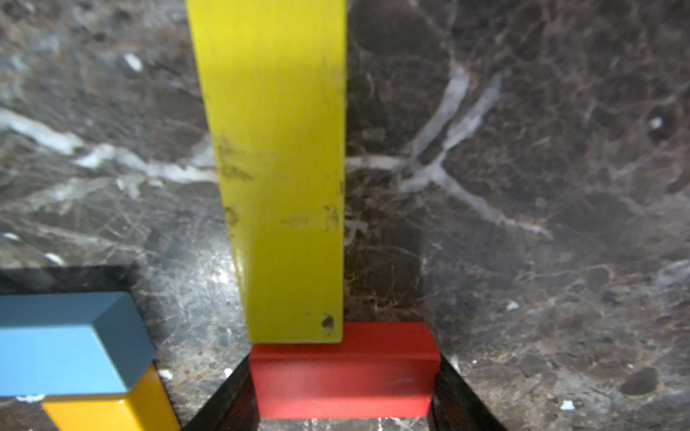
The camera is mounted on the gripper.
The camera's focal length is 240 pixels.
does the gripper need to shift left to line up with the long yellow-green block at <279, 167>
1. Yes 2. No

1

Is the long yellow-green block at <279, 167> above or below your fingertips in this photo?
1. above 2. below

1

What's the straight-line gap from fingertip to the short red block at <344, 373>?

1.9 cm

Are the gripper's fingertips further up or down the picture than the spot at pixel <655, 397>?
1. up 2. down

1

